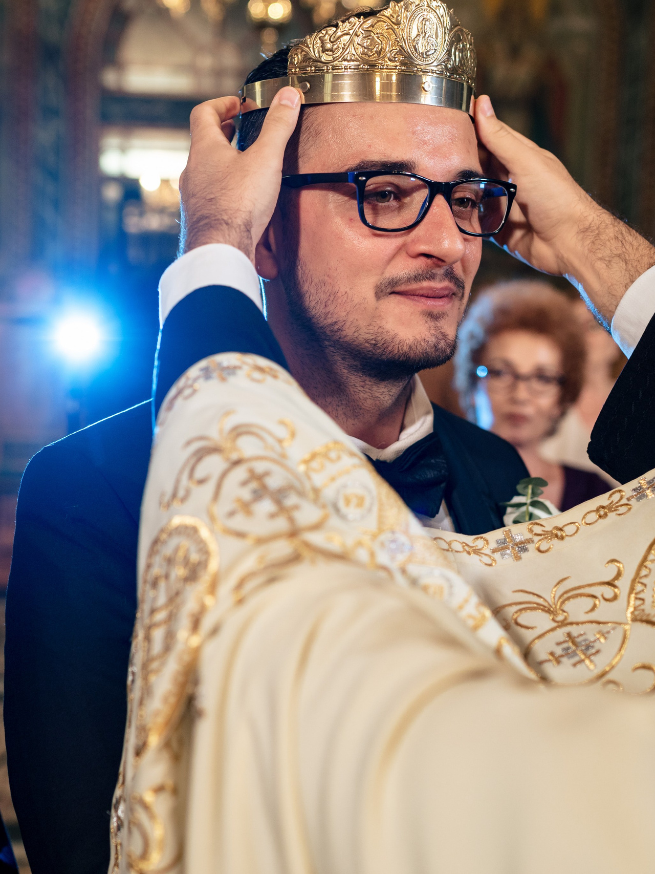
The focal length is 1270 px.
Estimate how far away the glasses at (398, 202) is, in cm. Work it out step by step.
Opposite edges: (281, 182), (513, 201)
Physical size ≈ 17.3 cm
Size in the image = sqrt((513 - 281)^2 + (201 - 182)^2) = 233 px
Distance from the camera = focal length * physical size / size in the image = 1270 * 17.3 / 233 = 94.3 cm
